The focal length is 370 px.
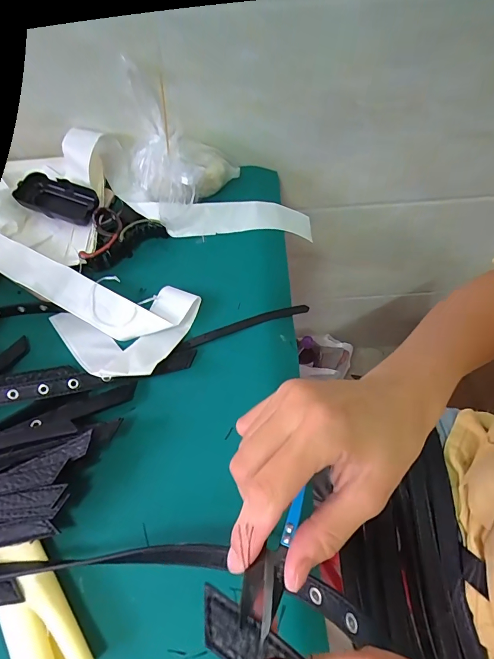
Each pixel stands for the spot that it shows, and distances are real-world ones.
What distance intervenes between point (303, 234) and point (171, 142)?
0.704 feet

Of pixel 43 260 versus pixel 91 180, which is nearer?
pixel 43 260

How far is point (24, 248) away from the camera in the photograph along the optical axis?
1.518ft

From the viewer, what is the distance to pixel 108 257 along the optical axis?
47.8 cm

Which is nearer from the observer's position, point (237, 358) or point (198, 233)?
point (237, 358)

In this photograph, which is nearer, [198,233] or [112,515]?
[112,515]

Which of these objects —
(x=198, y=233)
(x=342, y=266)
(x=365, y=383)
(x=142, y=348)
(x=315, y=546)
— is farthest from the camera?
(x=342, y=266)

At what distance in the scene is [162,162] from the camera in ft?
1.555

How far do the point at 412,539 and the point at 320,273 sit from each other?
0.587m

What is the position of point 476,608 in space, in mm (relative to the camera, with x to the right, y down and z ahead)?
(216, 263, 351)

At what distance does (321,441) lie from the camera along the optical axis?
16.9cm

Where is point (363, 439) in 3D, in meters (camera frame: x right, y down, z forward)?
(0.055, 0.053, 0.178)

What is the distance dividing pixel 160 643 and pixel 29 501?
0.520ft

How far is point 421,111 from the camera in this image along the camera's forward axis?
1.768 ft

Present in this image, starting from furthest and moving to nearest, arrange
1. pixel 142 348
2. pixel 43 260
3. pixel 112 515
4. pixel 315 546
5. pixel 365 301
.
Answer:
1. pixel 365 301
2. pixel 43 260
3. pixel 142 348
4. pixel 112 515
5. pixel 315 546

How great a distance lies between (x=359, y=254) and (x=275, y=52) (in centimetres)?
46.6

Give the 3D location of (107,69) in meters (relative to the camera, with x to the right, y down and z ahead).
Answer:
(-0.169, -0.315, 0.452)

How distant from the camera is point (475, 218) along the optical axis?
734mm

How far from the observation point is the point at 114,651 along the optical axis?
29.8cm

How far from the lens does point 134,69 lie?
0.443m

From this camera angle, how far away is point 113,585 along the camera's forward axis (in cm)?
31.9

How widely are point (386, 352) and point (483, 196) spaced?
61.6 centimetres

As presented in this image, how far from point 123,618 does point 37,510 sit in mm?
114
